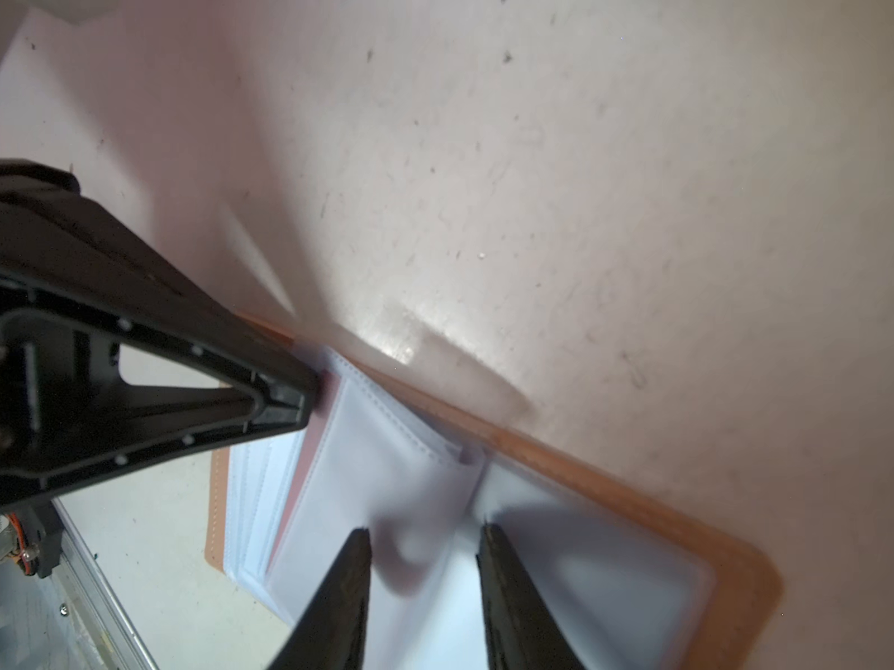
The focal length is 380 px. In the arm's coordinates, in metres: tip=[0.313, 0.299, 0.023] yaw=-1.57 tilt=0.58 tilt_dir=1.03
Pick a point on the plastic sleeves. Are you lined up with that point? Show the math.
Plastic sleeves: pixel (410, 464)
Spot straight below the gripper: (439, 527)
Error right in the picture ≈ -0.008 m
Error up in the picture ≈ 0.016 m
Picture right, in the arm's axes = (cos(yaw), sin(yaw)) = (cos(-1.57), sin(-1.57)) = (0.001, -1.000)
Picture up, in the arm's axes = (-sin(yaw), cos(yaw)) = (1.000, 0.001)
Move = error right × picture right + error up × picture up = -0.008 × (0.001, -1.000) + 0.016 × (1.000, 0.001) = (0.016, 0.008) m
Goal = tip + move = (0.313, 0.299) + (0.016, 0.008) = (0.329, 0.307) m
Distance to move = √(0.016² + 0.008²) = 0.018 m
Lined up (within 0.02 m)? 0.018 < 0.02, so yes
